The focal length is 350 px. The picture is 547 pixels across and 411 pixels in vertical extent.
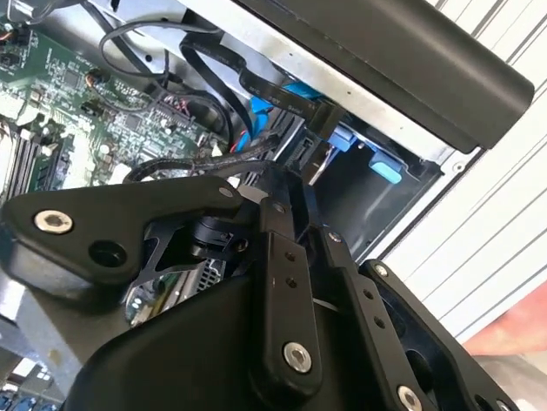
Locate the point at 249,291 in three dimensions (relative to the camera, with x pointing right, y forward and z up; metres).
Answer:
(-0.006, 0.086, -0.021)

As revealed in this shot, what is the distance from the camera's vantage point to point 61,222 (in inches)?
2.74

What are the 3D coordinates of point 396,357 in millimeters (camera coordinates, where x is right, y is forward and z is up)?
(28, 76, -34)

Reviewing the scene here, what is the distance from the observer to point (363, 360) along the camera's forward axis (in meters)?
0.075

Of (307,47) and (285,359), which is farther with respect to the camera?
(307,47)

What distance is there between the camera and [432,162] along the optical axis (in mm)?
160

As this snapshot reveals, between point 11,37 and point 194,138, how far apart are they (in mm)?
162

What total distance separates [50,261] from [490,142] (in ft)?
0.526

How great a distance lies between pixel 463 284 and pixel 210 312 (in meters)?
0.410

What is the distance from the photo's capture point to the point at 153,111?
0.299m

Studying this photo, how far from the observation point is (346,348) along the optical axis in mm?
83

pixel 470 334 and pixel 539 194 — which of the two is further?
pixel 470 334

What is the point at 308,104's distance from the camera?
0.134 m

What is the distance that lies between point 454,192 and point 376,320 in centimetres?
30.8

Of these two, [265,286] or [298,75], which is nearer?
[265,286]

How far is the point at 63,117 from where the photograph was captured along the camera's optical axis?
0.307 metres

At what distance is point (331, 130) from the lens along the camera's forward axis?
0.137m

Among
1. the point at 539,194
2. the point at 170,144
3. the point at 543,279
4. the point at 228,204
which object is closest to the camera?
the point at 228,204

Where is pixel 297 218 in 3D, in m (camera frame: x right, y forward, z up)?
(0.010, 0.143, -0.005)

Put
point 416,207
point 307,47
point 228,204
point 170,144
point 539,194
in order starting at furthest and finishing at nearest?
1. point 539,194
2. point 170,144
3. point 416,207
4. point 307,47
5. point 228,204

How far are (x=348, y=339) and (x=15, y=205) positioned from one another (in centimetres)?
7.9

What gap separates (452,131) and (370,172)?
90 millimetres

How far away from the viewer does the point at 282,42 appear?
131 mm
